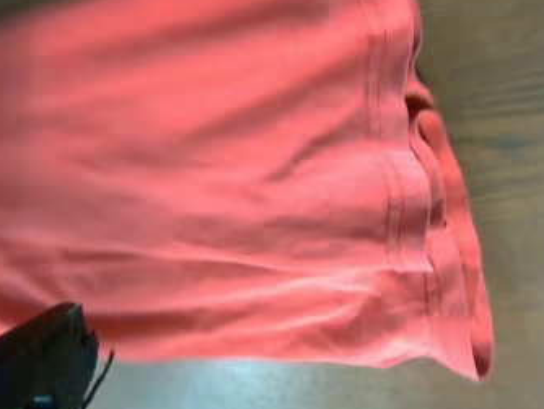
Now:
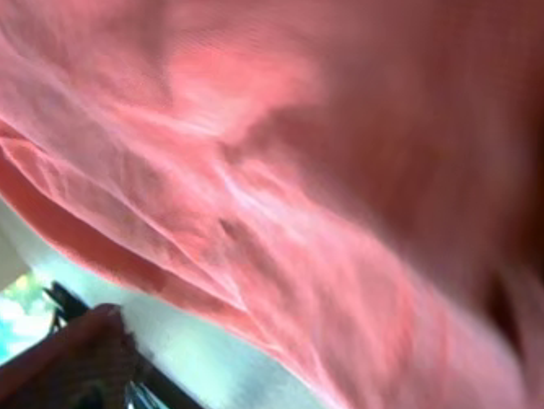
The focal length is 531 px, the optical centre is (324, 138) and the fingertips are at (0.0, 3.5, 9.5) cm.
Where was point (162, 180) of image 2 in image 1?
[219, 216]
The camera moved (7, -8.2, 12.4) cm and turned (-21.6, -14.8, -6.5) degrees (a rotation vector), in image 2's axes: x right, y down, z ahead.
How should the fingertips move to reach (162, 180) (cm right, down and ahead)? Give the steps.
In image 1: (219, 216)
Lens distortion: small
With the camera's turn undone = (219, 216) rotated by (21.6, 14.8, 6.5) degrees = (362, 8)
Disparity in x = 362 - 162 = 200 px
Pixels from centre = 362 - 324 = 38 px
Depth = (focal length * move right - pixels from centre * move ahead) / disparity = (531 * 7 - 38 * 12.4) / 200 = (3717 - 471.2) / 200 = 3245.8 / 200 = 16.2 cm
Right of the camera = (x - centre x) * depth / focal length = (162 - 324) * 16.2 / 531 = -4.9 cm
Down from the camera = (y - centre y) * depth / focal length = (180 - 138) * 16.2 / 531 = 1.3 cm
Offset = (right, down, depth) - fingertips = (-4.9, 1.3, 16.2) - (0.0, 3.5, 9.5) = (-4.9, -2.2, 6.7) cm
Would the fingertips close on that exact spot? no
